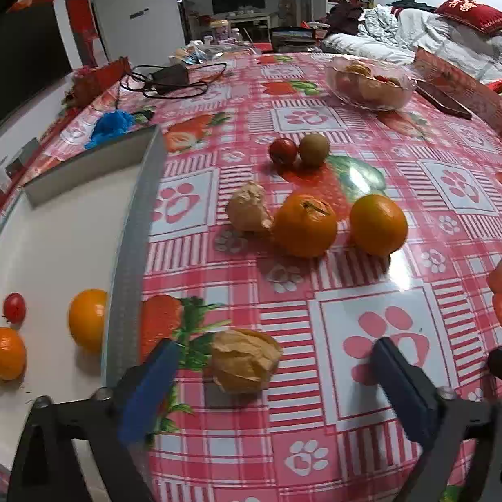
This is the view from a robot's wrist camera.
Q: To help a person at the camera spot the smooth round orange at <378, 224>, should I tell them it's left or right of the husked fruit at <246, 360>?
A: Right.
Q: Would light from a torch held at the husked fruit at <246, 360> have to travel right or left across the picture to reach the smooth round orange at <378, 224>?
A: Right.
